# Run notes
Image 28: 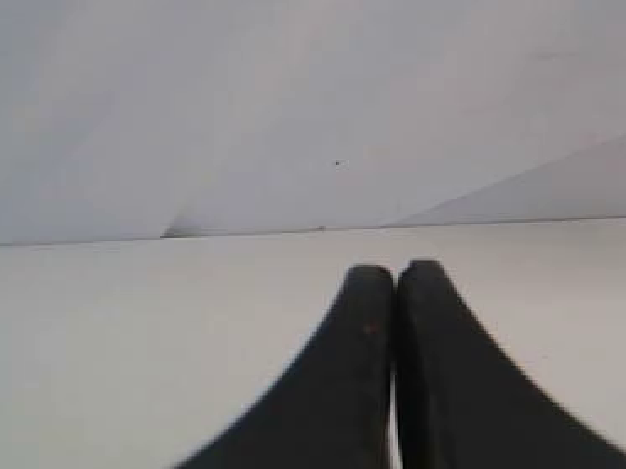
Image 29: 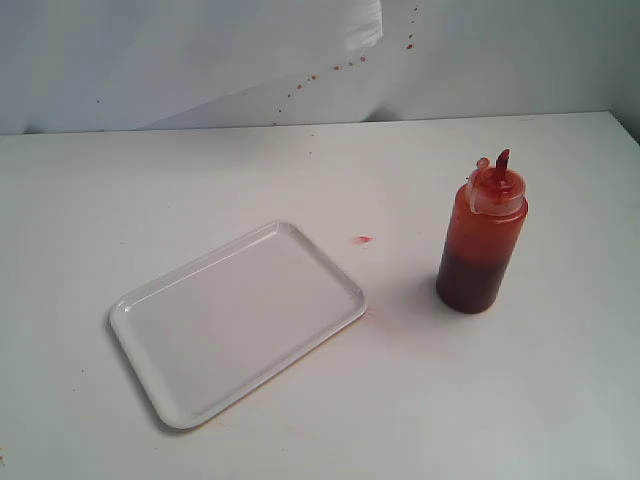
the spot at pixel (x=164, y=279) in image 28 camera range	69 cm
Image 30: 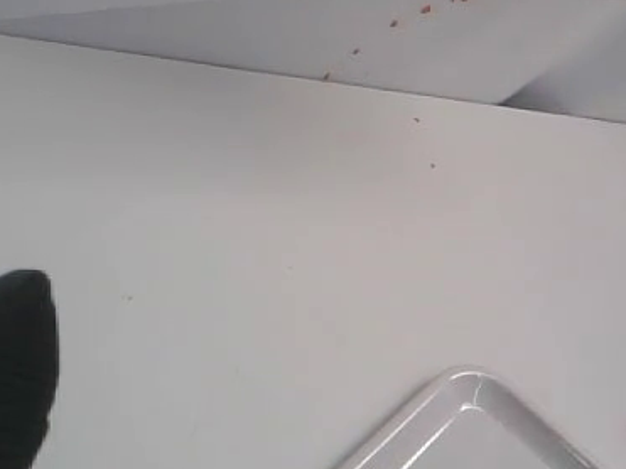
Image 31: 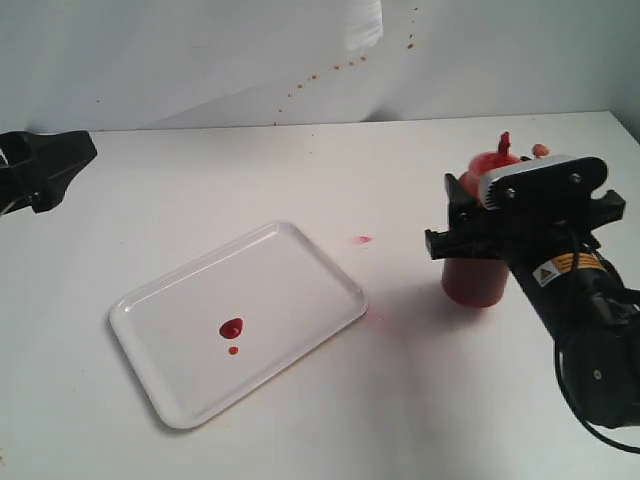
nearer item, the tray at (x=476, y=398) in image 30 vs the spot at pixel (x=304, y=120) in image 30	the tray at (x=476, y=398) in image 30
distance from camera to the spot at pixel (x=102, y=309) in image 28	65 cm
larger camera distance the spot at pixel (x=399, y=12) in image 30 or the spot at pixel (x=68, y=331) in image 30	the spot at pixel (x=399, y=12) in image 30
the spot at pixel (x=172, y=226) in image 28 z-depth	75 cm
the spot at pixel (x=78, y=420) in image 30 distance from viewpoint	37 cm
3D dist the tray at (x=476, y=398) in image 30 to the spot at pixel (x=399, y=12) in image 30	28 cm
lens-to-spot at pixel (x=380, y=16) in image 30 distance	58 cm
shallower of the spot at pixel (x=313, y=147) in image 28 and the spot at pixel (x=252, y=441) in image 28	the spot at pixel (x=252, y=441) in image 28
